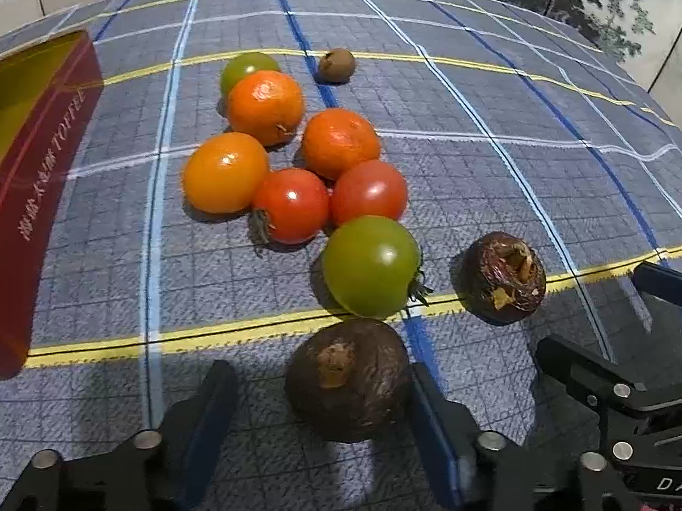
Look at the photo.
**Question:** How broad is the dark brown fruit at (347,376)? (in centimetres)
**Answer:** Looks like 3.9 centimetres.

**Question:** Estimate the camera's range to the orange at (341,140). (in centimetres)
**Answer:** Looks like 15.5 centimetres.

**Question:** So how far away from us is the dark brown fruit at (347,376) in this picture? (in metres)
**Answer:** It's roughly 0.103 metres from the lens.

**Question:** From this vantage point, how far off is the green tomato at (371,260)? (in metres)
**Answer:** Estimated at 0.117 metres.

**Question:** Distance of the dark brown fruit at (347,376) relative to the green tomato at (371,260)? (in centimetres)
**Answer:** roughly 3.7 centimetres

